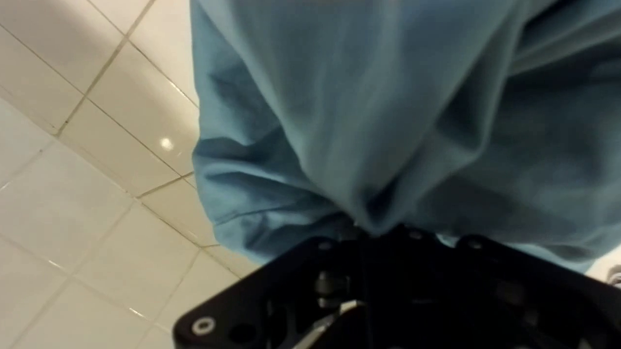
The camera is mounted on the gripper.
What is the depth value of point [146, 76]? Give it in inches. Point [146, 76] sits about 10.6in away.
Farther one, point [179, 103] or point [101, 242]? Point [101, 242] is more distant.
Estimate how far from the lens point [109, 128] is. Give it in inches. It's roughly 13.8in from the lens.
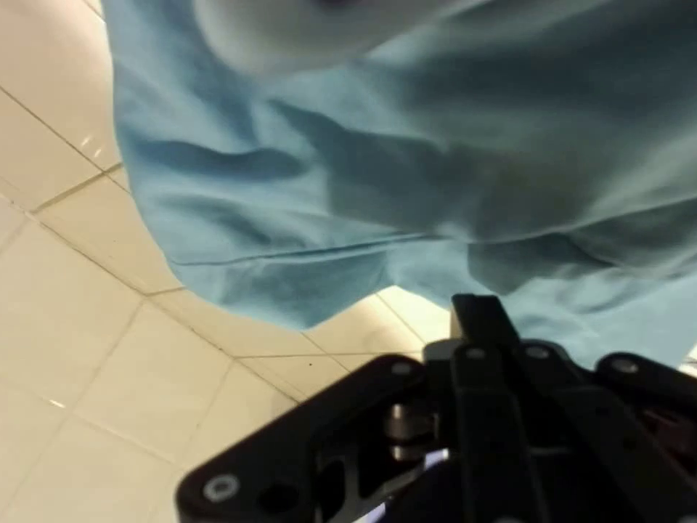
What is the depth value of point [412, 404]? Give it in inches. Point [412, 404] sits about 4.6in away.
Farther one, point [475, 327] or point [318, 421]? Point [475, 327] is more distant.
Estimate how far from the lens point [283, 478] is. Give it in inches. It's roughly 3.5in from the lens.
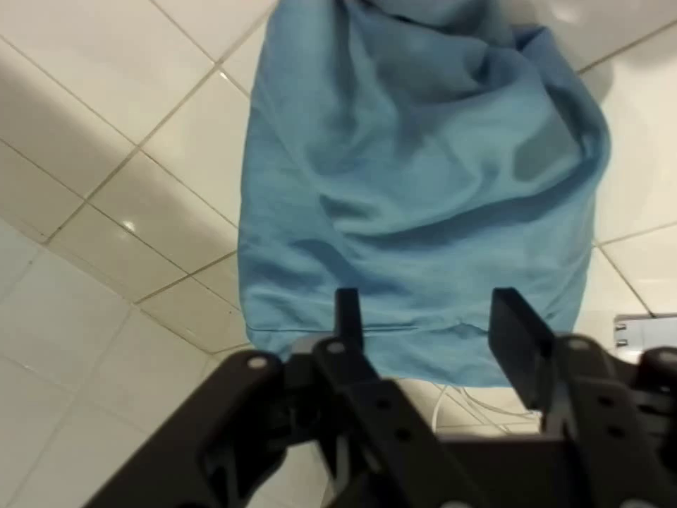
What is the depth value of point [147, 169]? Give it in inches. Point [147, 169] sits about 15.2in away.
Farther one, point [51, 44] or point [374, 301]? Point [51, 44] is more distant.
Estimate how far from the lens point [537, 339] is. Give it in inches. It's roughly 5.3in from the lens.
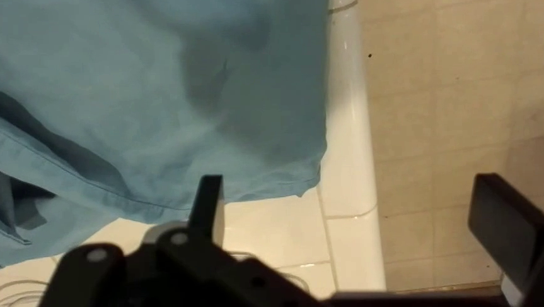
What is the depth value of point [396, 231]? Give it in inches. Point [396, 231] sits about 60.4in away.
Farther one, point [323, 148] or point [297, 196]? Point [297, 196] is more distant.
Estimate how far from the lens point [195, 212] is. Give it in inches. It's roughly 5.1in from the lens.
